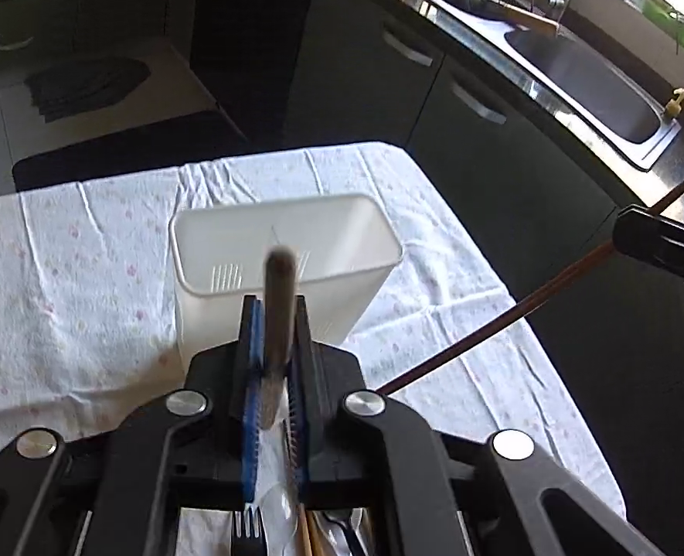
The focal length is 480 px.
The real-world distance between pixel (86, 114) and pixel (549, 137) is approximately 150.8 centimetres.
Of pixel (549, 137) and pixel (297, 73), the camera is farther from pixel (297, 73).
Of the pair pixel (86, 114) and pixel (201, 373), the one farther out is pixel (86, 114).
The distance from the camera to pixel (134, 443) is 6.8 centimetres.
